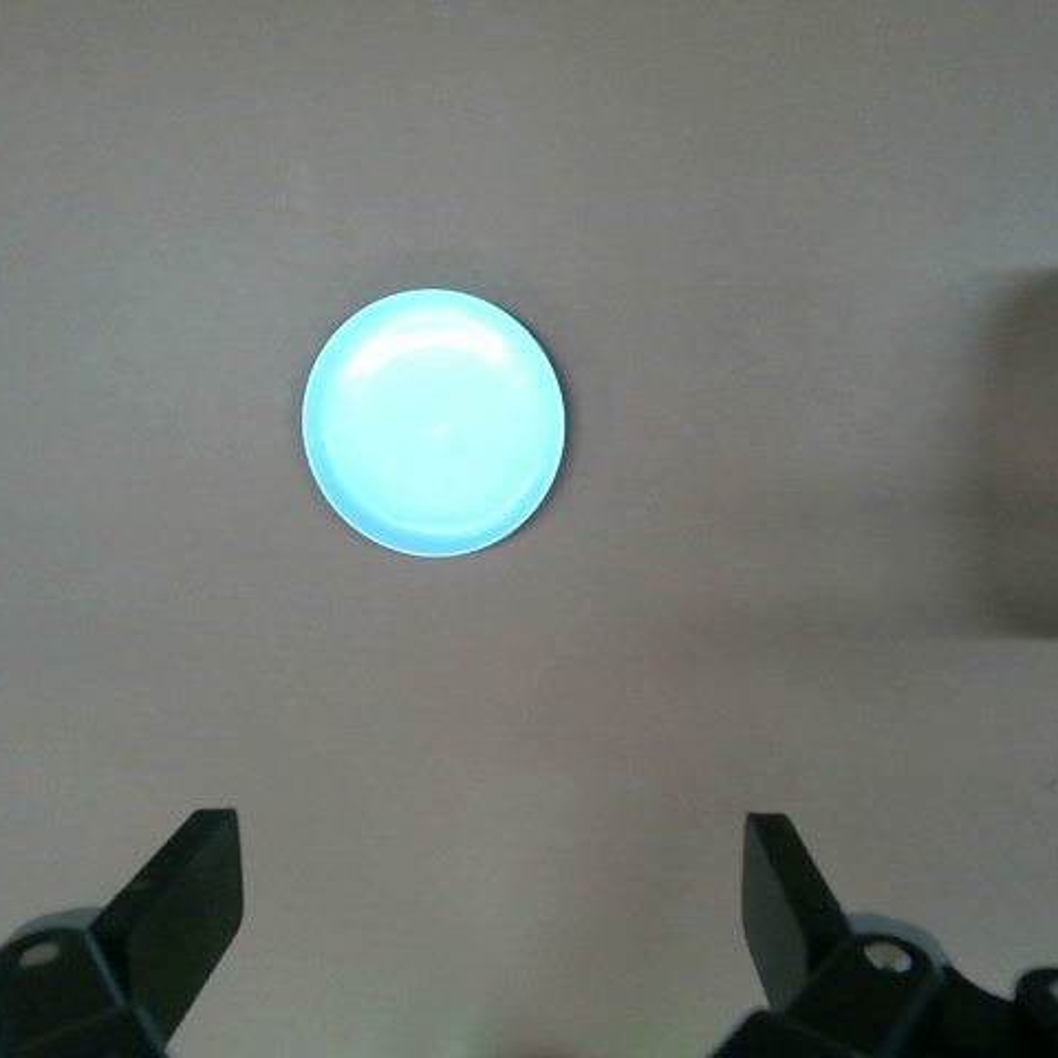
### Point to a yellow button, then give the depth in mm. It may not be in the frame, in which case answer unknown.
unknown

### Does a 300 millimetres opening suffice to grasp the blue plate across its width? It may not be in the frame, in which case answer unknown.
yep

